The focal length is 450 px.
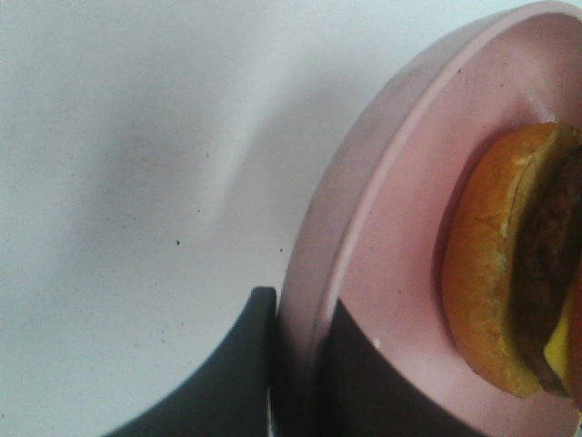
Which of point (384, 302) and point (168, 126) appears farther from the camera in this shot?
point (168, 126)

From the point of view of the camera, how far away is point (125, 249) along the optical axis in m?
0.186

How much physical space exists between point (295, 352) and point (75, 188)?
0.399 feet

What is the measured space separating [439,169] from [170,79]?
0.114m

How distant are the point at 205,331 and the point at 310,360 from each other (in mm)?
136

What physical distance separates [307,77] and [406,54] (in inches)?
3.07

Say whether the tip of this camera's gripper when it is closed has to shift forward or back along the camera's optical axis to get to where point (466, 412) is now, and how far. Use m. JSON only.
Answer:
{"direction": "forward", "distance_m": 0.041}

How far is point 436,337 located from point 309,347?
0.080 metres

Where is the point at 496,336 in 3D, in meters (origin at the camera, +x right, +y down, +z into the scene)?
(0.059, 0.039, 0.131)

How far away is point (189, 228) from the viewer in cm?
20.1

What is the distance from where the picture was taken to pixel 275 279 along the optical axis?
0.231m

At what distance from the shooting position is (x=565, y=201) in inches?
5.00

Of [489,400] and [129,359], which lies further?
[129,359]

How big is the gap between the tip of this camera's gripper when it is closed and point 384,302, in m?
0.031

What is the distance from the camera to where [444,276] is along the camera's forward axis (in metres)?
0.148

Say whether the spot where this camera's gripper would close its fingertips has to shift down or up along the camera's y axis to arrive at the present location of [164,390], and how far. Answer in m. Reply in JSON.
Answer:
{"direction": "down", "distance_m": 0.052}

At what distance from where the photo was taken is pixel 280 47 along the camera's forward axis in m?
0.218

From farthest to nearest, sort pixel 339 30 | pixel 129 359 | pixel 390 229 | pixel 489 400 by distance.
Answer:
pixel 339 30
pixel 129 359
pixel 489 400
pixel 390 229

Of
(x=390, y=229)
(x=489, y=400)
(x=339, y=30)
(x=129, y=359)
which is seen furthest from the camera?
(x=339, y=30)

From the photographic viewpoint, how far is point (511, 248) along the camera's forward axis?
13.2 cm

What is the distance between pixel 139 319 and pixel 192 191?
58mm

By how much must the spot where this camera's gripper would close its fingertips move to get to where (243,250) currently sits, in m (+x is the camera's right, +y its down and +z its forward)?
(-0.023, -0.008, 0.097)

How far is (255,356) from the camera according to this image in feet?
0.266

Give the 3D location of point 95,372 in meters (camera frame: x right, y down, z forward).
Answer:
(-0.079, 0.069, 0.184)

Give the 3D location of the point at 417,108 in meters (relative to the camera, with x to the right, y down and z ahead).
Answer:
(0.024, -0.018, 0.087)

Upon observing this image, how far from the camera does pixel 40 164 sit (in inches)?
6.48
